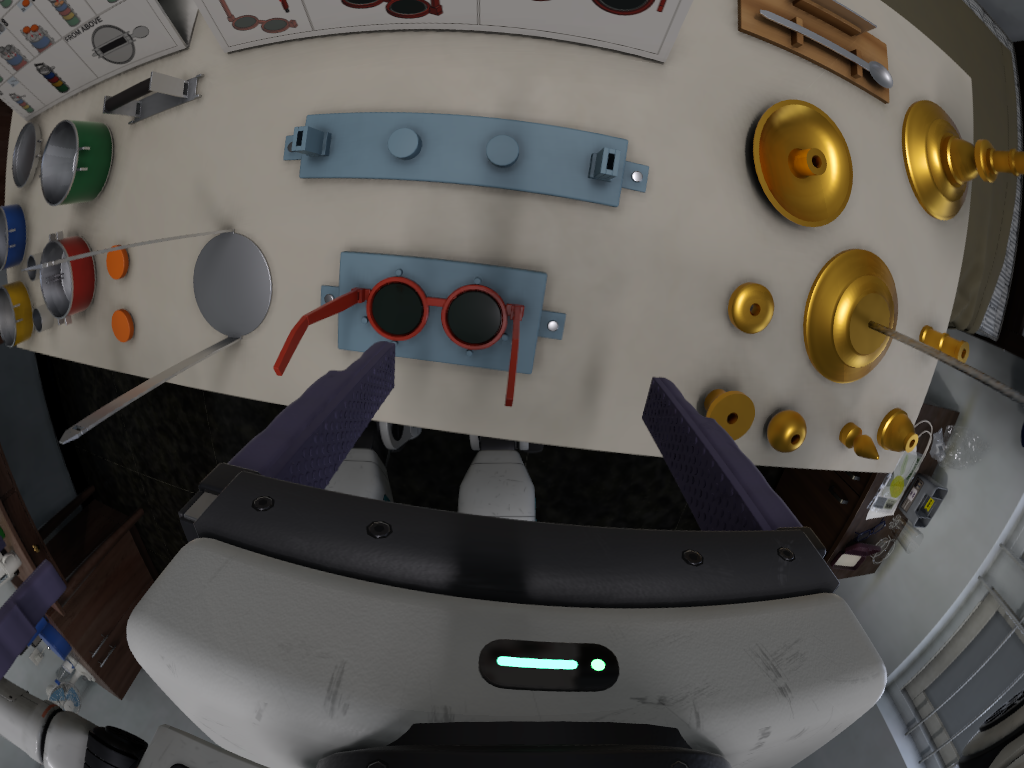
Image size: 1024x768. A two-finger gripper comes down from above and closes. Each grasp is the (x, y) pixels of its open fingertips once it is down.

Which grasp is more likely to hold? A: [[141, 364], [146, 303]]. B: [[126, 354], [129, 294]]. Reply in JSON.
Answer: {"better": "B", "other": "misses"}

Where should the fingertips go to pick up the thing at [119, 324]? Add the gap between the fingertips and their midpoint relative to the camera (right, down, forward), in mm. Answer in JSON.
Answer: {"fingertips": [[119, 300], [132, 347]], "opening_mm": 62, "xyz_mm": [-480, -74, 366]}

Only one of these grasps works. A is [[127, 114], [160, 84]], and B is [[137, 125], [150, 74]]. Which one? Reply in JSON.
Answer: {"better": "B", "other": "too_narrow"}

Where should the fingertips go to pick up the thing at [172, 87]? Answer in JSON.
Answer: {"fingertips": [[130, 129], [133, 79]]}

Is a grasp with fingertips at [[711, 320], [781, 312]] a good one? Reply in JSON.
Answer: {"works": true}

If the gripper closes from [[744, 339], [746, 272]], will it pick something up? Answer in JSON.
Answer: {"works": true}

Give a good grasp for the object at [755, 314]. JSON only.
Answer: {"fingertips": [[735, 339], [760, 273]]}

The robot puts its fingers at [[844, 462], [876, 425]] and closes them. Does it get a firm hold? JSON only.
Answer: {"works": true}

